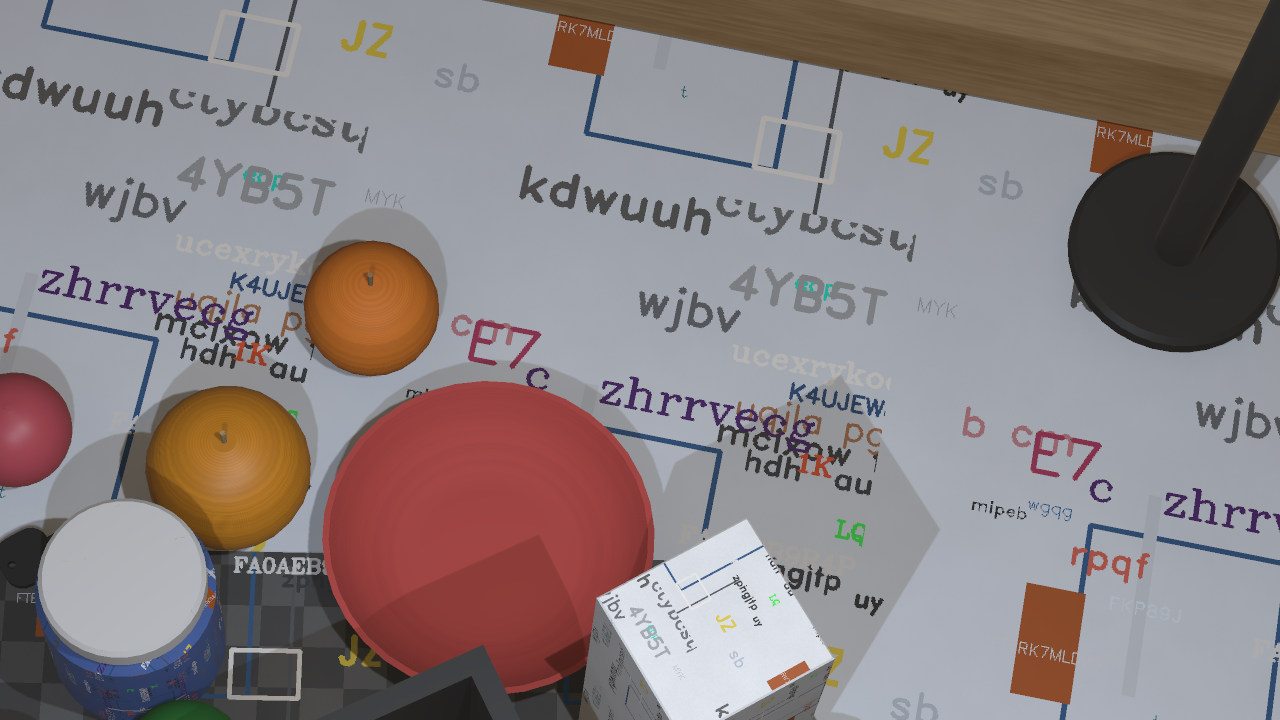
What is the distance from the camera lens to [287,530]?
1581 mm

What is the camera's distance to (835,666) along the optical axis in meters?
1.571

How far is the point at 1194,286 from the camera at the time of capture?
1641mm

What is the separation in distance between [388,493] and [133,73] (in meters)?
0.260

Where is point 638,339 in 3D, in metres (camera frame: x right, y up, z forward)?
(-0.001, 0.010, 1.628)

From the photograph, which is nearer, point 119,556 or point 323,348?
point 119,556

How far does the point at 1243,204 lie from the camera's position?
5.443 feet

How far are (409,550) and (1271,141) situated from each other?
106.5cm

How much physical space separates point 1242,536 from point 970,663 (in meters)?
0.149

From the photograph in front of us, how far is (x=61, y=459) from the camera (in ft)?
5.119

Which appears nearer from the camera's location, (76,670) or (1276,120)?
(76,670)

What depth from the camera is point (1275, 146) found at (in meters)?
2.439

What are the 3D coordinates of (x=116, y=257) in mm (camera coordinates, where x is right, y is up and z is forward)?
(-254, 50, 1628)

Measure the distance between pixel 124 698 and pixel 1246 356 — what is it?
1.864 feet

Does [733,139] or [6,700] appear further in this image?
[733,139]

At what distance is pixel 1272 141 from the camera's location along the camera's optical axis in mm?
2441

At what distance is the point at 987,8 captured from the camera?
2.469 meters
